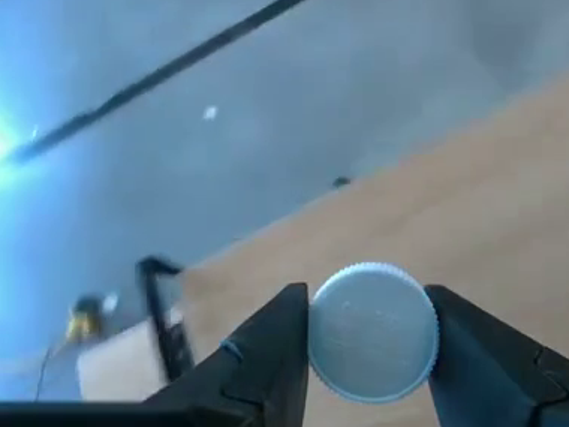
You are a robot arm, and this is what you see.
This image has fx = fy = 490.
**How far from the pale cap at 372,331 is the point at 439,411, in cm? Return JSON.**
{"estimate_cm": 2.1}

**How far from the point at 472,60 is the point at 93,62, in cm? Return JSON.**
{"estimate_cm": 151.2}

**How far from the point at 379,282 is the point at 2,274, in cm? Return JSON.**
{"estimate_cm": 202.9}

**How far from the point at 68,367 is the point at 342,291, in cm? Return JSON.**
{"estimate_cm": 167.5}

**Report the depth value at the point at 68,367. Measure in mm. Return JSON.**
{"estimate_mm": 1551}

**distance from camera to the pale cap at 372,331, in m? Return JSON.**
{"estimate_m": 0.088}

